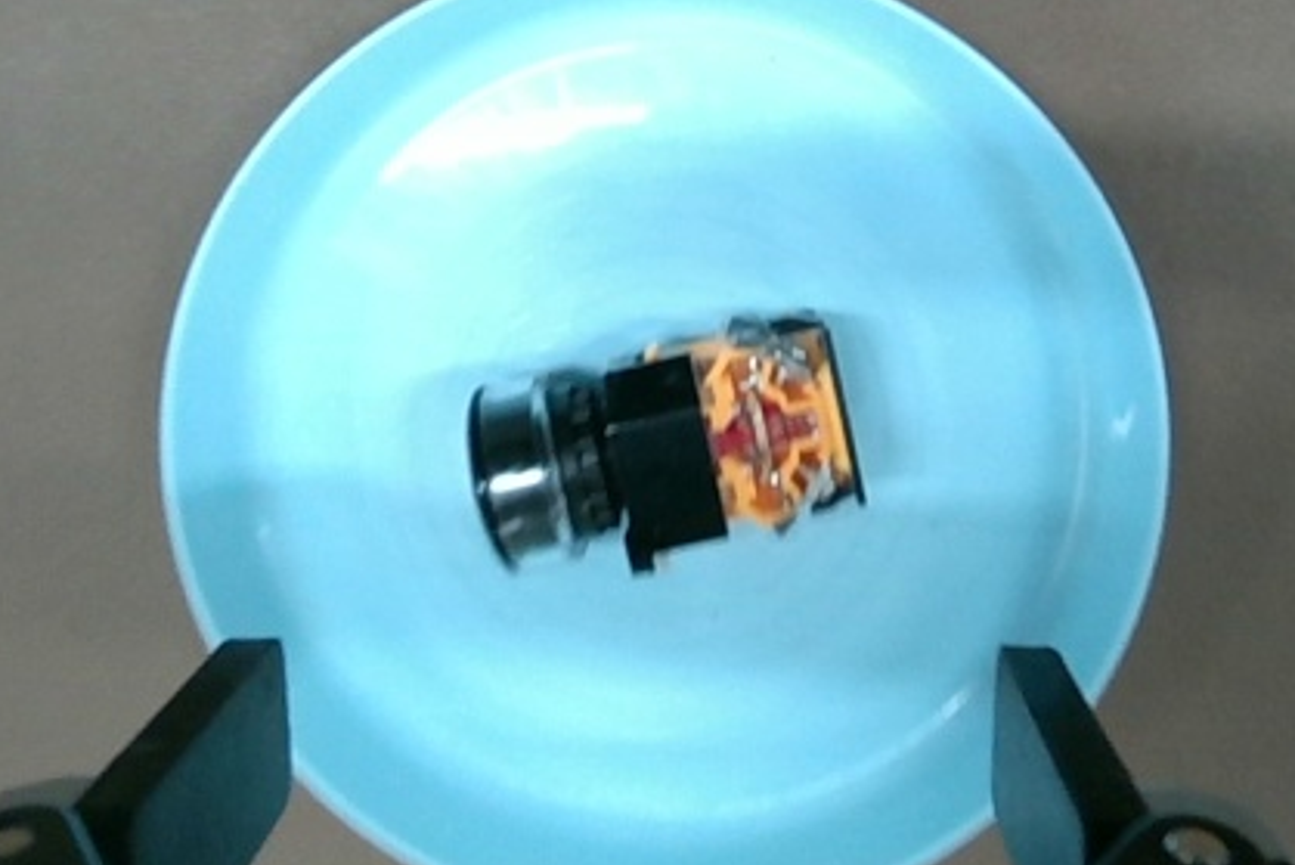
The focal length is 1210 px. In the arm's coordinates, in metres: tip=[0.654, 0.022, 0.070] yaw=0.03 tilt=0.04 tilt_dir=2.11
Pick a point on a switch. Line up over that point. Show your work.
Switch: pixel (701, 454)
Where the gripper would land: (672, 553)
Error right in the image ≈ 0.008 m
Error up in the image ≈ 0.025 m
Image right, in the arm's axes = (cos(yaw), sin(yaw)) = (cos(0.03), sin(0.03)) = (1.000, 0.030)
Image up, in the arm's axes = (-sin(yaw), cos(yaw)) = (-0.030, 1.000)
Move = error right × image right + error up × image up = 0.008 × (1.000, 0.030) + 0.025 × (-0.030, 1.000) = (0.007, 0.025) m
Goal = tip + move = (0.654, 0.022) + (0.007, 0.025) = (0.661, 0.047) m
Length of the move = √(0.007² + 0.025²) = 0.026 m
Lined up to begin with (within 0.02 m)? 0.026 ≥ 0.02, so no
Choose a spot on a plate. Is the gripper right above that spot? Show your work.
Plate: pixel (955, 215)
Where the gripper would land: (672, 553)
Error right in the image ≈ 0.056 m
Error up in the image ≈ 0.065 m
Image right, in the arm's axes = (cos(yaw), sin(yaw)) = (cos(0.03), sin(0.03)) = (1.000, 0.030)
Image up, in the arm's axes = (-sin(yaw), cos(yaw)) = (-0.030, 1.000)
Move = error right × image right + error up × image up = 0.056 × (1.000, 0.030) + 0.065 × (-0.030, 1.000) = (0.054, 0.067) m
Goal = tip + move = (0.654, 0.022) + (0.054, 0.067) = (0.708, 0.089) m
Length of the move = √(0.054² + 0.067²) = 0.086 m
Lined up (within 0.02 m)? 0.086 ≥ 0.02, so no
